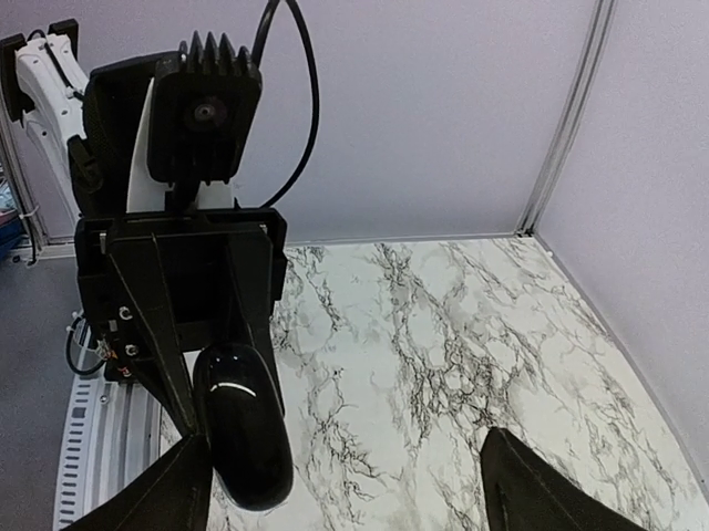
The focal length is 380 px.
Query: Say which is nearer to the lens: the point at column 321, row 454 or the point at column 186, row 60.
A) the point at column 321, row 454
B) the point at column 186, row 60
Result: B
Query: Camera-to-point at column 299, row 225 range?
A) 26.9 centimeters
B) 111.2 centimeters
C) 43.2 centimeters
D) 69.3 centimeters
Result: D
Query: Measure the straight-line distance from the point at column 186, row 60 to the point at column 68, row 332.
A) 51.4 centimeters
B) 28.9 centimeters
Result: A
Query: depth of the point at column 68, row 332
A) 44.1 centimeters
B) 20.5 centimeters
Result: A
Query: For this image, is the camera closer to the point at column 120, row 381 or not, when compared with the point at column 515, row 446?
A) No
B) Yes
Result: A
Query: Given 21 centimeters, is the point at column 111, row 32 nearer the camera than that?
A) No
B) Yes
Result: A
